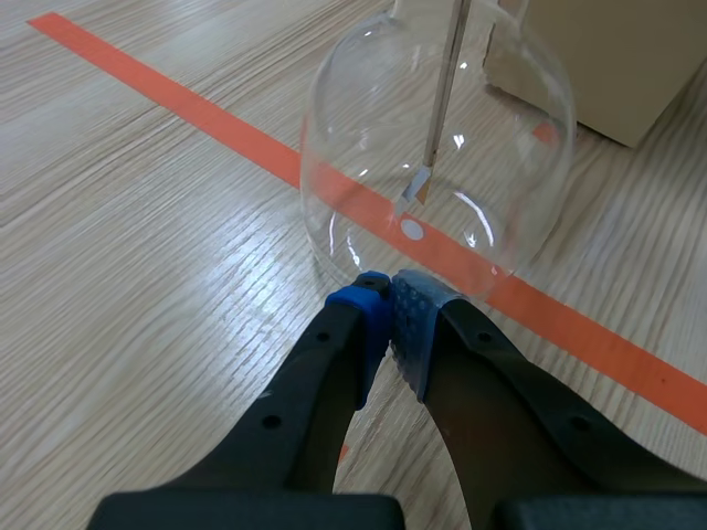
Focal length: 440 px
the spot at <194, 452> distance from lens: 14.5 centimeters
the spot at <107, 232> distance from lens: 19.3 centimeters
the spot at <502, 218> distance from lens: 20.9 centimeters
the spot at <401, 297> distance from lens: 13.6 centimeters
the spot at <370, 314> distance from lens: 12.7 centimeters
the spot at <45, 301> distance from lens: 17.3 centimeters
